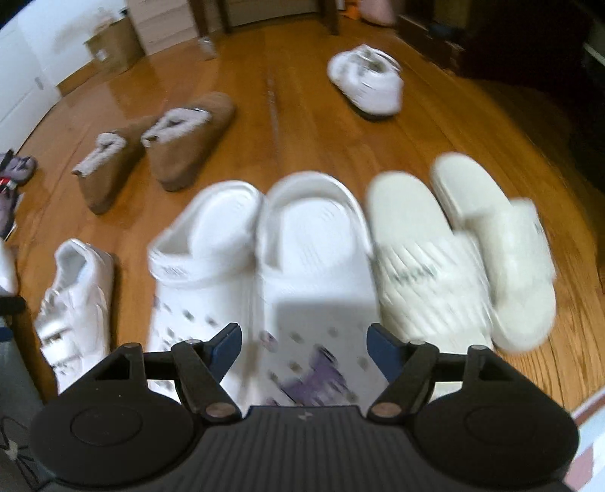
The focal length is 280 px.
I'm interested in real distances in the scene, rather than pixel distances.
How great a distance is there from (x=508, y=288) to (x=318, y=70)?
24.00 inches

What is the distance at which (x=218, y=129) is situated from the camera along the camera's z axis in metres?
0.43

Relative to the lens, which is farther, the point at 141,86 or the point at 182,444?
the point at 141,86

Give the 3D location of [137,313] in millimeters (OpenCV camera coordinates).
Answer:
(-215, 68, 315)

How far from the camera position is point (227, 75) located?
609 mm

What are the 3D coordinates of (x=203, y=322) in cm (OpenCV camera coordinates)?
(-7.7, 4.7, 20.2)

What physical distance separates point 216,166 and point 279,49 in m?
0.53

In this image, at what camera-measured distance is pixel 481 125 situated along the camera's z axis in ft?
1.32

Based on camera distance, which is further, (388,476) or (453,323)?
(453,323)

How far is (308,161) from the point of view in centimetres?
39.7

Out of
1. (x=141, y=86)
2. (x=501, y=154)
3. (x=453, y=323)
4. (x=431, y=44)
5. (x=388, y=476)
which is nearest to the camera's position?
(x=388, y=476)

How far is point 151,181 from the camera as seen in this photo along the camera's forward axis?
0.43 metres

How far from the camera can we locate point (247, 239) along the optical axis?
9.02 inches

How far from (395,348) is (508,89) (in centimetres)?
75.9

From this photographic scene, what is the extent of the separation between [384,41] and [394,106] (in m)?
0.50

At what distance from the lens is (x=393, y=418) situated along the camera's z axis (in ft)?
0.17

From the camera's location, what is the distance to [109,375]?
67mm
